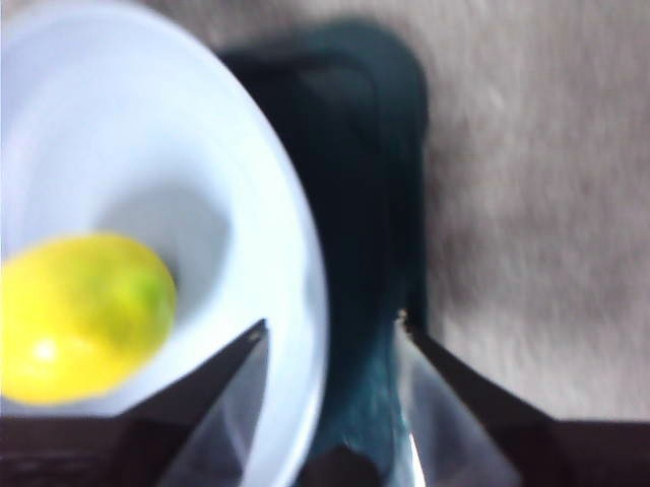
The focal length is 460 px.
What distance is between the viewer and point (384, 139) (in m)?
0.139

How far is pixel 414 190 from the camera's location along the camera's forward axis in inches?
5.38

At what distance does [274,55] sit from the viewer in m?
0.152

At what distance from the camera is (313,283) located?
136 millimetres

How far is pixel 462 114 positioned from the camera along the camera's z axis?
0.134 metres

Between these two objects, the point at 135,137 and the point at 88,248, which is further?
the point at 135,137

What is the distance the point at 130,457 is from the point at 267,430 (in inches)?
4.21

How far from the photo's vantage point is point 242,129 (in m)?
0.146

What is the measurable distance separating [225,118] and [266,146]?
2.1 cm

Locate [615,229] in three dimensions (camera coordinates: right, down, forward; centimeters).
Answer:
(7.4, -0.3, 12.1)

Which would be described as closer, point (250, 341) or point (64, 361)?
point (250, 341)

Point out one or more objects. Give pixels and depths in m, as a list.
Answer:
- lemon [82, 316]: 0.130 m

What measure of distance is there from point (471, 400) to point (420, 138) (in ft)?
0.251

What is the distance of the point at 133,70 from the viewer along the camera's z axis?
0.162 metres

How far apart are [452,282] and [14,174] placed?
7.51 inches

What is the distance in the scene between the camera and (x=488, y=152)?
0.435ft

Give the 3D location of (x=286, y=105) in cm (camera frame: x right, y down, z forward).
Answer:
(-1.5, -4.6, 15.3)

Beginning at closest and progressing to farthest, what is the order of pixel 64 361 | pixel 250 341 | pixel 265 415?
pixel 250 341 < pixel 64 361 < pixel 265 415
